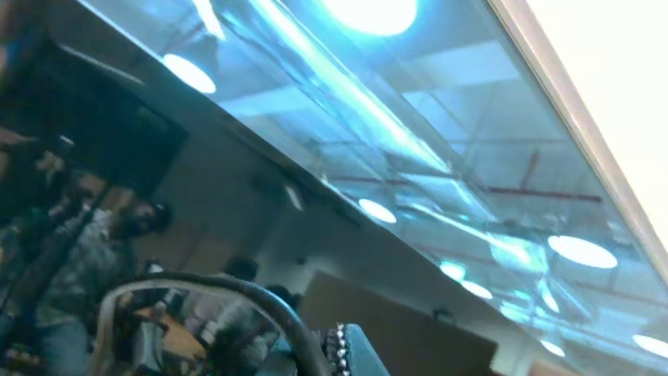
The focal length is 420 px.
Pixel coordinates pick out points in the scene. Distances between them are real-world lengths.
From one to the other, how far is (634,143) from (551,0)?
1.612ft

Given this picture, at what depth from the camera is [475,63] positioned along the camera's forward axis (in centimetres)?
193.9

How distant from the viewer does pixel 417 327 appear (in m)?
1.12

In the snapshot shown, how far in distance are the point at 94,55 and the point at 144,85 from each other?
0.778 ft

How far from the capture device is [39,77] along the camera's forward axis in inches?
68.02

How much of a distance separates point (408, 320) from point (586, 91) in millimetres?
717

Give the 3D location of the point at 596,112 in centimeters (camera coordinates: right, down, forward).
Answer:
(62.7, -18.0, 101.1)

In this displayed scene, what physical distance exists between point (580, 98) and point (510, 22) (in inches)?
11.03

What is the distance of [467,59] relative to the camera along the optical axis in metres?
1.93

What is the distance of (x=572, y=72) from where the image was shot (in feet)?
3.06

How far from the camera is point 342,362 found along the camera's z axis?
3.13 inches

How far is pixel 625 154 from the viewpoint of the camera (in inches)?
43.57

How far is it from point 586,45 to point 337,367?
1026 millimetres

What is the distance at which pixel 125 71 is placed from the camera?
192.5 cm

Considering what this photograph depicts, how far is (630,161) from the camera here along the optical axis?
3.694 ft

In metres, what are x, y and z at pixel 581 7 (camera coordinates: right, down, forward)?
(0.487, -0.356, 0.838)

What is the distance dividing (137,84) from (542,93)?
1.74 m

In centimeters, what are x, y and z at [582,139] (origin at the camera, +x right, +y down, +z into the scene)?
(62.1, -12.1, 105.6)
